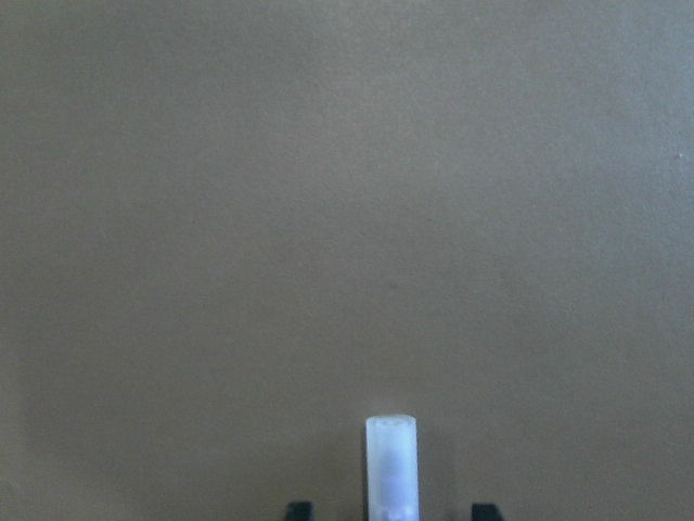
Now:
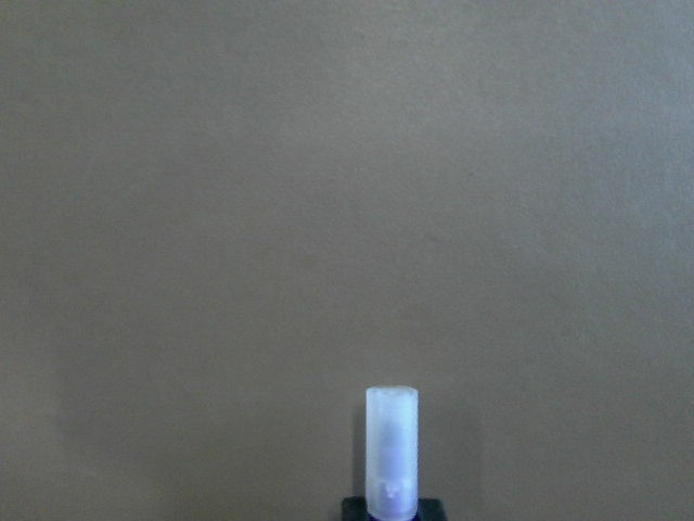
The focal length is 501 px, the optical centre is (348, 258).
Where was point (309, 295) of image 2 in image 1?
[268, 349]
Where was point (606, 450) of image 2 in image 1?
[575, 496]
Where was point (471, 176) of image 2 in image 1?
[429, 222]
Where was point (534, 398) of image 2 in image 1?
[500, 446]
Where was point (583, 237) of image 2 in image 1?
[544, 279]
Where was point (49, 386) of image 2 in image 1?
[3, 452]
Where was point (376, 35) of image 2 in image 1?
[329, 83]
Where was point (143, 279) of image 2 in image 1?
[98, 338]
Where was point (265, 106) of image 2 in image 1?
[218, 158]
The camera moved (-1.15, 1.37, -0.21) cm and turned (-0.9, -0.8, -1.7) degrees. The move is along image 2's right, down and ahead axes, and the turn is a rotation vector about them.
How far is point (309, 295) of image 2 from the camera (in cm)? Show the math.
In image 1: (268, 349)
Lens distortion: small
With the camera's turn undone = (268, 349) rotated by (0.9, 0.8, 1.7) degrees = (273, 338)
Parallax in y = 338 - 295 = 43 px
Pixels from centre = 338 - 258 = 80 px
Depth = (focal length * move down - pixels from centre * move ahead) / parallax = (501 * 1.37 - 80 * (-0.21)) / 43 = (686.37 - (-16.8)) / 43 = 703.17 / 43 = 16.4 cm
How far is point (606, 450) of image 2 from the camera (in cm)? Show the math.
In image 1: (575, 496)
Lens distortion: small
With the camera's turn undone = (575, 496) rotated by (0.9, 0.8, 1.7) degrees = (575, 495)
Parallax in y = 495 - 450 = 45 px
Pixels from centre = 495 - 258 = 237 px
Depth = (focal length * move down - pixels from centre * move ahead) / parallax = (501 * 1.37 - 237 * (-0.21)) / 45 = (686.37 - (-49.77)) / 45 = 736.14 / 45 = 16.4 cm
